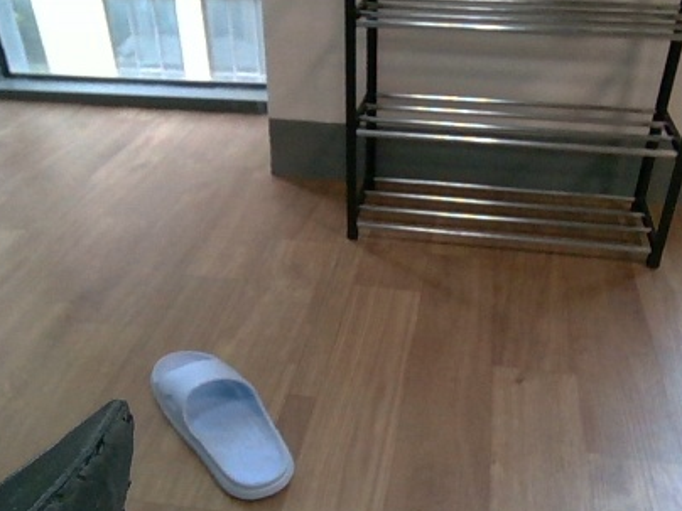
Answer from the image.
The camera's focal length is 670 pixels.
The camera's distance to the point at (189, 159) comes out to 4.7 ft.
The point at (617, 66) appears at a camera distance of 3.9 ft.
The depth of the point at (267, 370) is 2.8 ft.
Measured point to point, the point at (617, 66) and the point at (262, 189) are 2.3 ft apart.
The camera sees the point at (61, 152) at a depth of 4.9 ft.
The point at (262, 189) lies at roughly 4.3 ft from the camera.
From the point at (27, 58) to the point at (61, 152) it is 1.9 ft.
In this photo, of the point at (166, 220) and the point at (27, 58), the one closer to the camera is the point at (166, 220).
